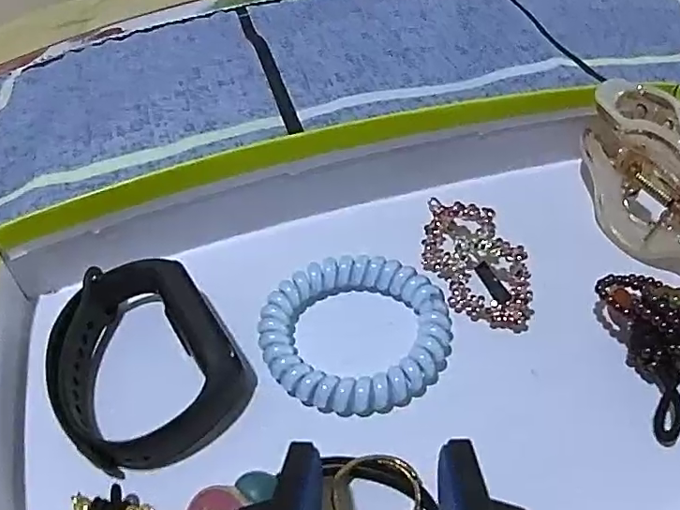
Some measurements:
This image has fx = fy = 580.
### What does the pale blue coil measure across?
0.055 m

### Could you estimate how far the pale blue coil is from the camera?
0.153 m

